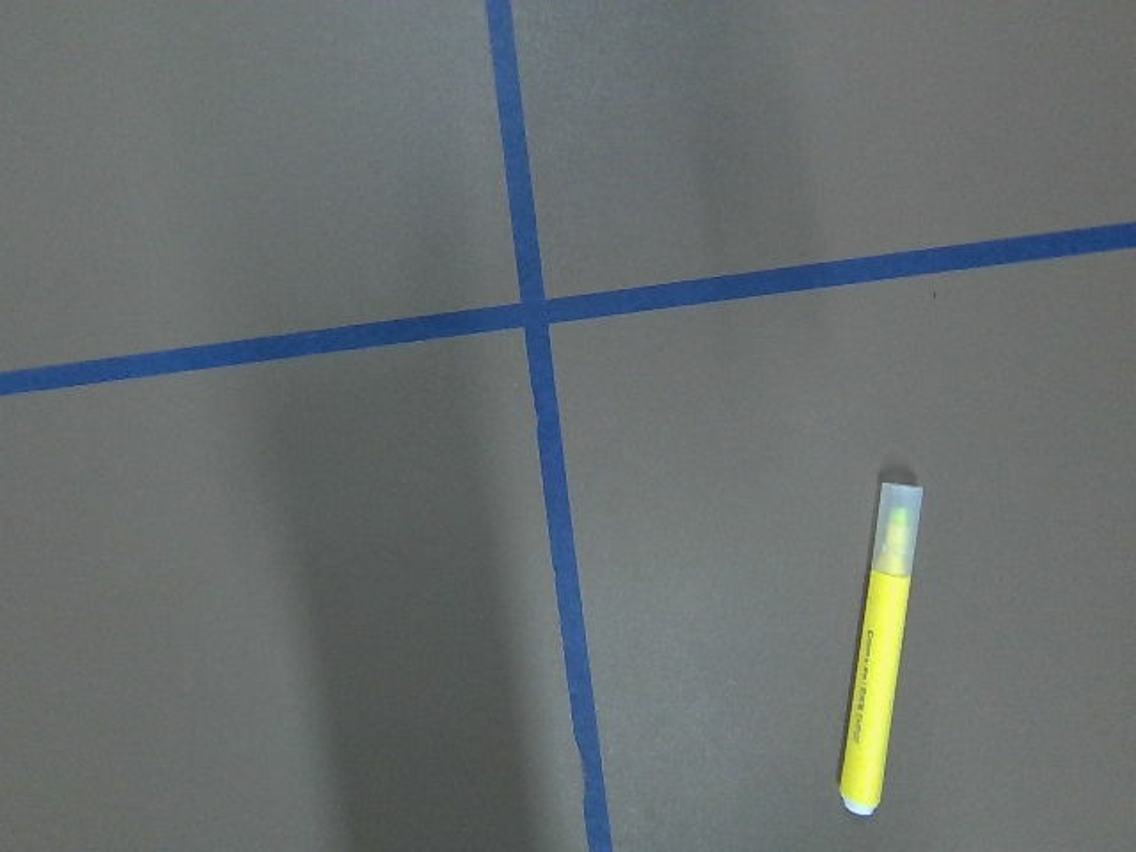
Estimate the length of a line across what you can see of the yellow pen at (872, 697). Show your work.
Physical size ≈ 13.4 cm
Edge pixels: (857, 813), (901, 486)
Size in pixels = √((901 − 857)² + (813 − 486)²) = 330 px
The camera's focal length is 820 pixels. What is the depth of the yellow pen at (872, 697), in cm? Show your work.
Distance = focal length × physical size / size in pixels = 820 × 13.4 / 330 = 33.3 cm
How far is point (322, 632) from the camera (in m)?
0.348
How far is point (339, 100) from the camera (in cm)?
33.3
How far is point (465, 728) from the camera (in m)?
0.346
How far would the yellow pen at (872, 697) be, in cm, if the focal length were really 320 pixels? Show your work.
Distance = focal length × physical size / size in pixels = 320 × 13.4 / 330 = 13.0 cm
